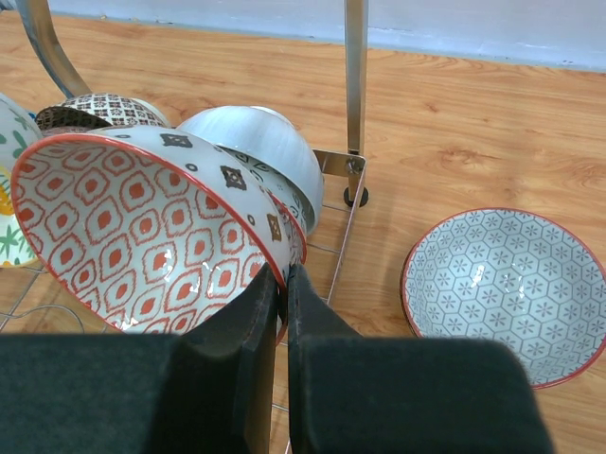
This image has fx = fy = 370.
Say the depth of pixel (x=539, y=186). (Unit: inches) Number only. 13.5
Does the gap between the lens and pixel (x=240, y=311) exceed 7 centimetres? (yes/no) Yes.
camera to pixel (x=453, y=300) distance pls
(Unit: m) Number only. 0.277
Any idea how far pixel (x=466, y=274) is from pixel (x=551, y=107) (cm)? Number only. 23.9
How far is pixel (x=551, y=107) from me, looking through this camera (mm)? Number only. 387
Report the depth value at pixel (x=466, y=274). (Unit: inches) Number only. 11.1
